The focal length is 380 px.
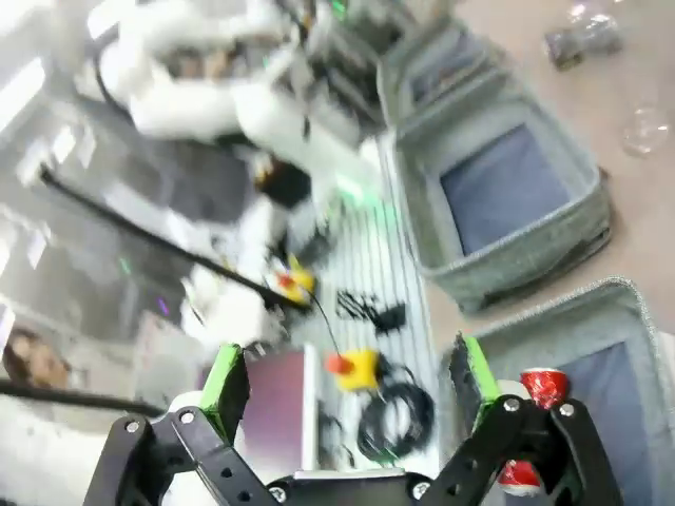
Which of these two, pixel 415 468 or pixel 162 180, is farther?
pixel 162 180

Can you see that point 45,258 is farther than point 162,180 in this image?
No

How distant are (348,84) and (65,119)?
2538 mm

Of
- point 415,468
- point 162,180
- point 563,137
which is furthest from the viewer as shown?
point 162,180

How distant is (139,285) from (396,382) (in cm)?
288.9

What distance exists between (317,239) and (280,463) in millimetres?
594

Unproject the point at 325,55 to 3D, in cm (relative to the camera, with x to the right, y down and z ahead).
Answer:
(-9.1, -144.8, 244.7)

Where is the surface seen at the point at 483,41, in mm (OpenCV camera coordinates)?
(253, -382, 562)

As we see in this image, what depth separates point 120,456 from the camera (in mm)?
83

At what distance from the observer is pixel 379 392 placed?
684 millimetres

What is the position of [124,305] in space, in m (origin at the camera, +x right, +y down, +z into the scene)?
(-1.748, 0.364, 2.809)

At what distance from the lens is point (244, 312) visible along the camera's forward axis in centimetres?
109.0

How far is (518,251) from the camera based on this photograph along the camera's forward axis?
355 mm

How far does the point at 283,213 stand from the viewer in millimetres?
1299

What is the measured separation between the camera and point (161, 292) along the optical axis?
10.115 ft

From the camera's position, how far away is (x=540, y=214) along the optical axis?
0.439 m

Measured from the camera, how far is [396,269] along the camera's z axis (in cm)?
82.4

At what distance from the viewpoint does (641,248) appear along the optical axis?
1.056 ft

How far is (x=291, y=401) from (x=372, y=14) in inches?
106.23

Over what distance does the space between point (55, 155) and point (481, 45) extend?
3453 mm

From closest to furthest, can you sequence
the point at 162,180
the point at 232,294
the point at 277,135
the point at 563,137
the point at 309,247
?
the point at 563,137 → the point at 277,135 → the point at 309,247 → the point at 232,294 → the point at 162,180

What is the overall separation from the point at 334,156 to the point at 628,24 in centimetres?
73.5

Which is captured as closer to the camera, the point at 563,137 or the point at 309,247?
the point at 563,137
